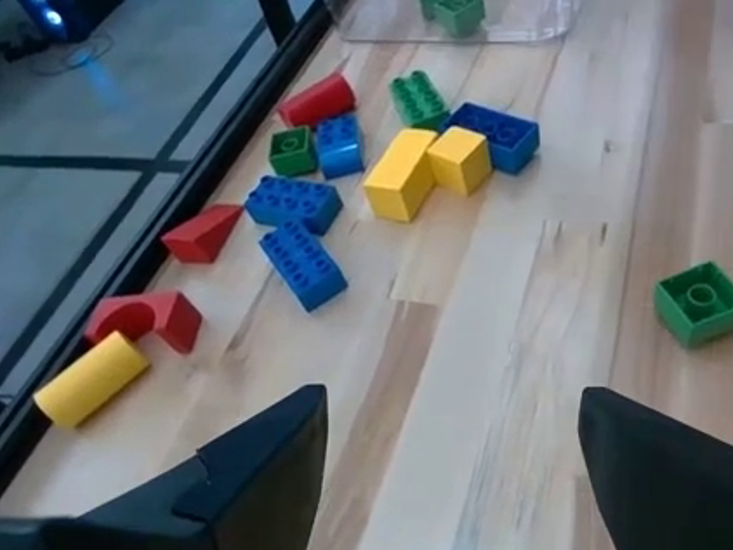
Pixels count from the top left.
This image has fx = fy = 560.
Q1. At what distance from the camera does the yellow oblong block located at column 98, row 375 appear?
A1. 339 mm.

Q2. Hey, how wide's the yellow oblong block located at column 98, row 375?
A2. 31 mm.

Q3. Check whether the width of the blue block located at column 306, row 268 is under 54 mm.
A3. Yes.

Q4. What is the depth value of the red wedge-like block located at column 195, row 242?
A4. 394 mm.

